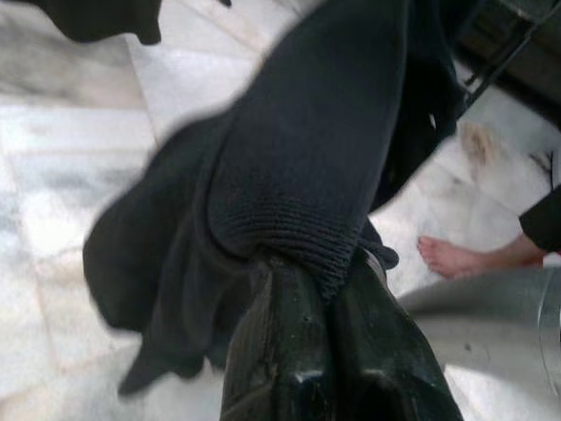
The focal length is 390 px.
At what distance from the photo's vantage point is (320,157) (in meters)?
0.096

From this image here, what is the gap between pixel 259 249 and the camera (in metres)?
0.086

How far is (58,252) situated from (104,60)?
0.489m

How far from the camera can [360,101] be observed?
0.357 ft

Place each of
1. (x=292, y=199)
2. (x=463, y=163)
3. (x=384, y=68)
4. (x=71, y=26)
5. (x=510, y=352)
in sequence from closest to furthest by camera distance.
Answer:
(x=292, y=199)
(x=384, y=68)
(x=510, y=352)
(x=71, y=26)
(x=463, y=163)

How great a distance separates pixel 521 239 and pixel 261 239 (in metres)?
0.936

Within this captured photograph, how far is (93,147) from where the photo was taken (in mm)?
817

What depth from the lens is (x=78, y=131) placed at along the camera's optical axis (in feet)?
2.701

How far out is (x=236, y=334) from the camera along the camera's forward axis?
2.66 inches

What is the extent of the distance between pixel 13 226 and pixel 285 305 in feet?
2.604

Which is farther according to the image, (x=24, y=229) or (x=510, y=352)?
(x=24, y=229)

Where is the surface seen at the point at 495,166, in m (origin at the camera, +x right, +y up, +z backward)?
(0.664, 0.135, -1.204)

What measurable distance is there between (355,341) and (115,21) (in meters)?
0.940

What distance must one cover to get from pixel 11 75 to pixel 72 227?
393 millimetres

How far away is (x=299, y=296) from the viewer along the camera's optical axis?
0.222 ft

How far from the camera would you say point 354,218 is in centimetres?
8.6

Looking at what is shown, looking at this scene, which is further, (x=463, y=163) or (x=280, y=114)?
(x=463, y=163)

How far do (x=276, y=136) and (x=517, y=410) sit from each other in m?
1.023

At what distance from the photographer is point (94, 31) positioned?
844mm

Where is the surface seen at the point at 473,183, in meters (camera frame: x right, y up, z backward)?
(0.565, 0.078, -1.140)

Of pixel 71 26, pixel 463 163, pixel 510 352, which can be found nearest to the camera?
pixel 510 352

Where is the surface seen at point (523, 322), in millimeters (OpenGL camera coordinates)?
(178, -82, -285)

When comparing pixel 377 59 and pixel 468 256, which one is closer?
pixel 377 59
